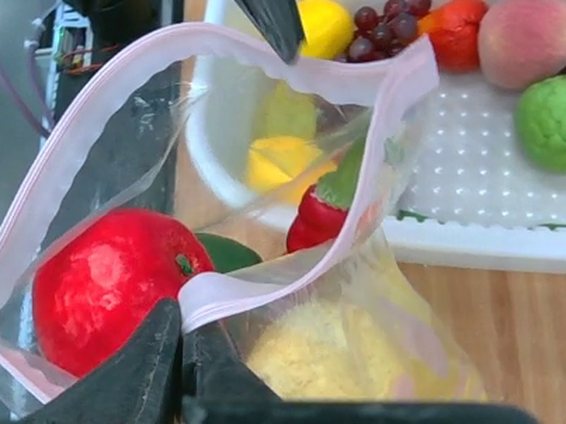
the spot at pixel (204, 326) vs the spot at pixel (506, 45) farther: the spot at pixel (506, 45)
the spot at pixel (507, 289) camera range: 48.8 cm
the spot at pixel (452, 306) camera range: 48.6 cm
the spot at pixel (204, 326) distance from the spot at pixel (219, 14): 35.5 cm
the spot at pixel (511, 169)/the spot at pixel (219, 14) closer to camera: the spot at pixel (219, 14)
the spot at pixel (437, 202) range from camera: 51.7 cm
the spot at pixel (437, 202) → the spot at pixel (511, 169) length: 6.6 cm
